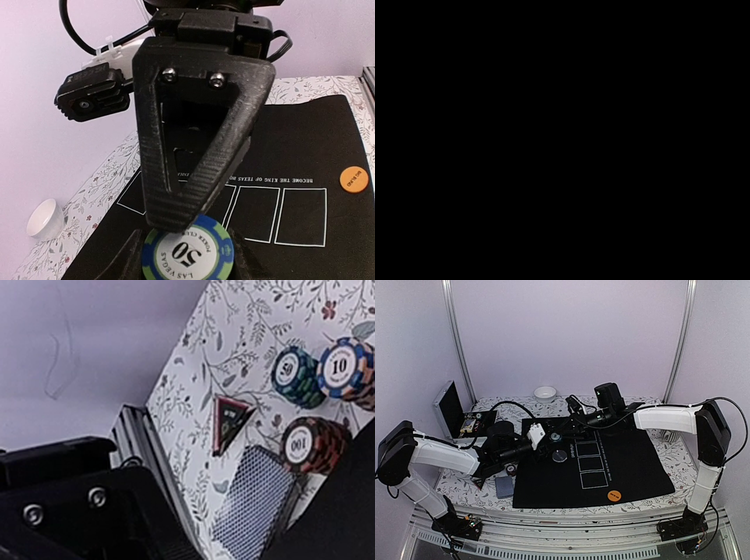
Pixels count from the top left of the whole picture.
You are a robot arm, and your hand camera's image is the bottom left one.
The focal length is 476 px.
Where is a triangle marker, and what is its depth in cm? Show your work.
Position in the image: (232, 421)
Edges: (229, 446), (235, 399)
Size in the image = sqrt((235 - 229)^2 + (446 - 399)^2) = 47 px
Physical size: about 4.5 cm
Distance = focal length * physical size / size in the image = 476 * 4.5 / 47 = 45.6 cm
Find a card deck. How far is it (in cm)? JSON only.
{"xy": [257, 502], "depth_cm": 36.7}
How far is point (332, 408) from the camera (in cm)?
34.3
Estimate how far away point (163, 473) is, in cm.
57.5
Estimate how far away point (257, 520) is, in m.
0.36
